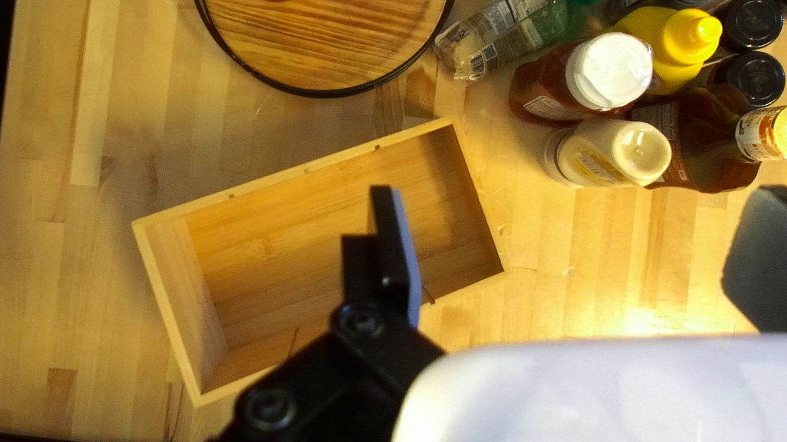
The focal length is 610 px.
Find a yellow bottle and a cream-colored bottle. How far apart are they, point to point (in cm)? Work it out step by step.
Yellow bottle: at (681, 33), depth ~ 43.1 cm
Cream-colored bottle: at (608, 153), depth ~ 43.9 cm
Difference across the image ~ 9.9 cm
Depth difference = 43.9 - 43.1 = 0.8 cm
Straight-line distance = sqrt(difference across the image**2 + depth difference**2) = sqrt(9.9**2 + 0.8**2) = 9.9 cm
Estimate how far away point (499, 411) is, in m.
0.072
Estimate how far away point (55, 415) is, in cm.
57.4
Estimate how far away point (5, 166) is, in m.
0.580
